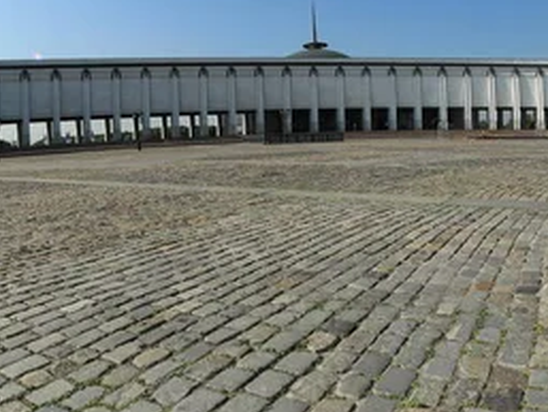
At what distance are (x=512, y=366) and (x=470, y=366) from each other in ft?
0.80

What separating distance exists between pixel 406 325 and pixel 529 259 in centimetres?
267

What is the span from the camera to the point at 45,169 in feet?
94.1

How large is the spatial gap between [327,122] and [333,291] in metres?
71.1

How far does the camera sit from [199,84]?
231 ft

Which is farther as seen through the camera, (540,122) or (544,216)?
(540,122)

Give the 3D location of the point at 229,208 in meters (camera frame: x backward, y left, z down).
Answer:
(-11.54, 0.88, 0.03)

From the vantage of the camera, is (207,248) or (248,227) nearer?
(207,248)

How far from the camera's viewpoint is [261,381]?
359 cm

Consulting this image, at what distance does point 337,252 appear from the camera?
7073 millimetres

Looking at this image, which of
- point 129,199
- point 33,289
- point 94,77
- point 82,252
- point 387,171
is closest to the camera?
point 33,289

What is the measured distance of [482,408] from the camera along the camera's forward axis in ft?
10.4

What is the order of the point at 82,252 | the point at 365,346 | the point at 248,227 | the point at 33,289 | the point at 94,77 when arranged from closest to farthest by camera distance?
the point at 365,346 < the point at 33,289 < the point at 82,252 < the point at 248,227 < the point at 94,77

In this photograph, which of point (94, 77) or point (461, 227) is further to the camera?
point (94, 77)

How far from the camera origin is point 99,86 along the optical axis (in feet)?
221

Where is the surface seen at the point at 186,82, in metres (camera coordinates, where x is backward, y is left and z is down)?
(-70.03, 10.35, -14.56)

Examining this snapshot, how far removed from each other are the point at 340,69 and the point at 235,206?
65.0m

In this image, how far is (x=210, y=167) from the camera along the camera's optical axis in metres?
24.0

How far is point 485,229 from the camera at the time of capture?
27.4ft

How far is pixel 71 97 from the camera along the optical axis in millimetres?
66363

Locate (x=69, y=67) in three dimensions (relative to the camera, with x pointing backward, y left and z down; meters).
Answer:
(-65.98, 22.90, -15.50)

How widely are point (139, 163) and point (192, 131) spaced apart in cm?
4184

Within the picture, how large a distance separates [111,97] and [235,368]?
67585 millimetres
